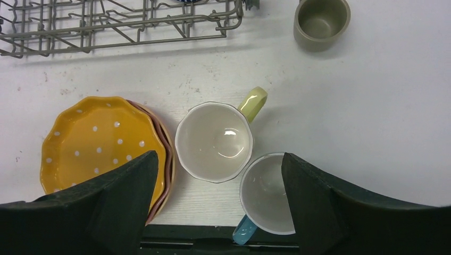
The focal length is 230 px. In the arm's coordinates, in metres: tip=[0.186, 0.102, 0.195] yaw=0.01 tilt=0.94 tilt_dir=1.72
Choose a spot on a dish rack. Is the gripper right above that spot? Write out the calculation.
Dish rack: pixel (122, 24)
Spot straight below the gripper: (245, 146)
Gap right in the picture ≈ -0.187 m
Gap up in the picture ≈ 0.189 m
Picture right, in the arm's axes = (cos(yaw), sin(yaw)) = (cos(0.01), sin(0.01)) = (1.000, 0.010)
Picture up, in the arm's axes = (-sin(yaw), cos(yaw)) = (-0.010, 1.000)
Move = gap right × picture right + gap up × picture up = -0.187 × (1.000, 0.010) + 0.189 × (-0.010, 1.000) = (-0.189, 0.187) m
New position = tip + move = (0.186, 0.102) + (-0.189, 0.187) = (-0.003, 0.289) m
Length of the move = √((-0.189)² + 0.187²) = 0.266 m
Lined up (within 0.02 m)? 0.266 ≥ 0.02, so no
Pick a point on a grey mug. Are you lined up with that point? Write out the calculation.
Grey mug: pixel (322, 22)
Spot straight below the gripper: (245, 146)
Gap right in the picture ≈ 0.110 m
Gap up in the picture ≈ 0.178 m
Picture right, in the arm's axes = (cos(yaw), sin(yaw)) = (cos(0.01), sin(0.01)) = (1.000, 0.010)
Picture up, in the arm's axes = (-sin(yaw), cos(yaw)) = (-0.010, 1.000)
Move = gap right × picture right + gap up × picture up = 0.110 × (1.000, 0.010) + 0.178 × (-0.010, 1.000) = (0.108, 0.179) m
New position = tip + move = (0.186, 0.102) + (0.108, 0.179) = (0.294, 0.281) m
Length of the move = √(0.108² + 0.179²) = 0.209 m
Lined up (within 0.02 m)? 0.209 ≥ 0.02, so no
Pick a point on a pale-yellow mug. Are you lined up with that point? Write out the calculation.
Pale-yellow mug: pixel (214, 140)
Spot straight below the gripper: (245, 146)
Gap right in the picture ≈ -0.027 m
Gap up in the picture ≈ 0.009 m
Picture right, in the arm's axes = (cos(yaw), sin(yaw)) = (cos(0.01), sin(0.01)) = (1.000, 0.010)
Picture up, in the arm's axes = (-sin(yaw), cos(yaw)) = (-0.010, 1.000)
Move = gap right × picture right + gap up × picture up = -0.027 × (1.000, 0.010) + 0.009 × (-0.010, 1.000) = (-0.027, 0.009) m
New position = tip + move = (0.186, 0.102) + (-0.027, 0.009) = (0.159, 0.111) m
Length of the move = √((-0.027)² + 0.009²) = 0.028 m
Lined up (within 0.02 m)? 0.028 ≥ 0.02, so no
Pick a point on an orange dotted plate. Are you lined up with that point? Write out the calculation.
Orange dotted plate: pixel (96, 144)
Spot straight below the gripper: (245, 146)
Gap right in the picture ≈ -0.212 m
Gap up in the picture ≈ 0.003 m
Picture right, in the arm's axes = (cos(yaw), sin(yaw)) = (cos(0.01), sin(0.01)) = (1.000, 0.010)
Picture up, in the arm's axes = (-sin(yaw), cos(yaw)) = (-0.010, 1.000)
Move = gap right × picture right + gap up × picture up = -0.212 × (1.000, 0.010) + 0.003 × (-0.010, 1.000) = (-0.212, 0.001) m
New position = tip + move = (0.186, 0.102) + (-0.212, 0.001) = (-0.026, 0.103) m
Length of the move = √((-0.212)² + 0.001²) = 0.212 m
Lined up (within 0.02 m)? 0.212 ≥ 0.02, so no
